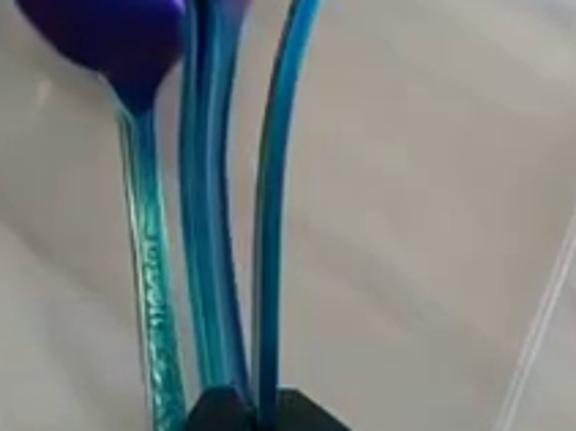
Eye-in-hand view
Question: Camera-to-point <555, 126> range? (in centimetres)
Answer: around 18.3 centimeters

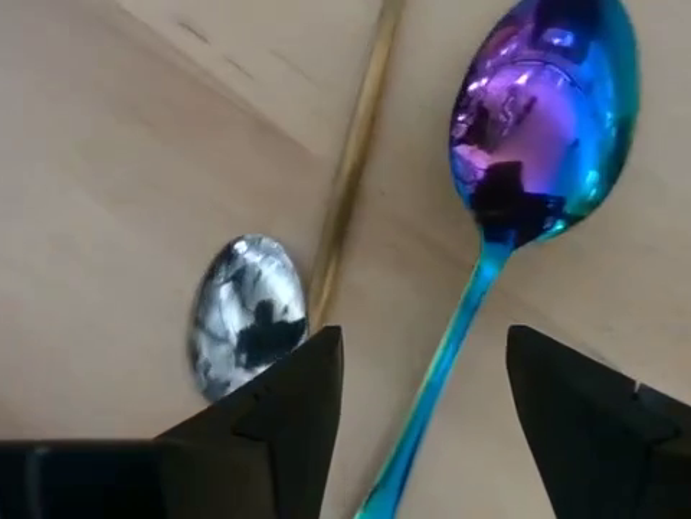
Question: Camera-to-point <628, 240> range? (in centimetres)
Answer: around 12.3 centimeters

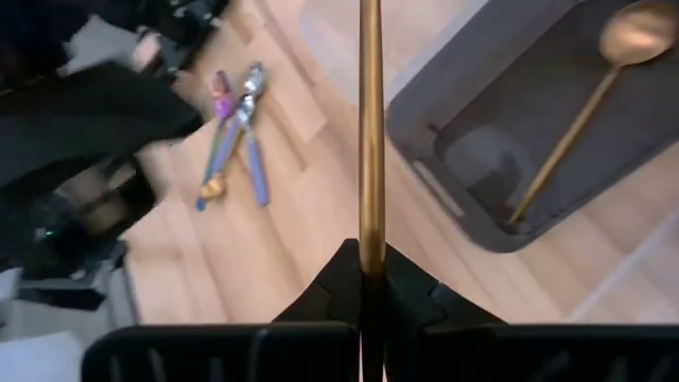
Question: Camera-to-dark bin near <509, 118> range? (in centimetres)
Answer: around 29.2 centimeters

